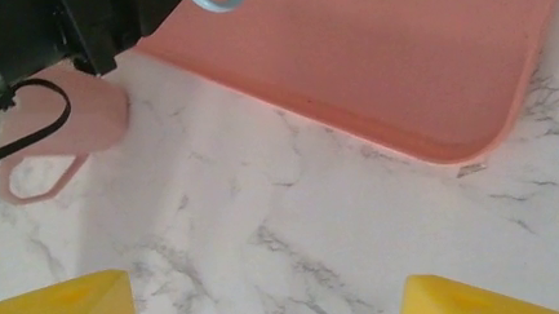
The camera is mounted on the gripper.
Of the two upright gridlines in a rule-of-thirds overlay, which one, right or left, is closer to the pink mug at (97, 125)?

Left.

Would pulling the pink mug at (97, 125) to the right bring it closer to the centre of the photo?

Yes.

If you covered the right half of this photo with your hand, would most of the pink tray at (395, 32) still be visible?

No.

With the gripper at the image centre, which of its sides is more likely to bump the pink tray at (395, 32), left or right?

Right.

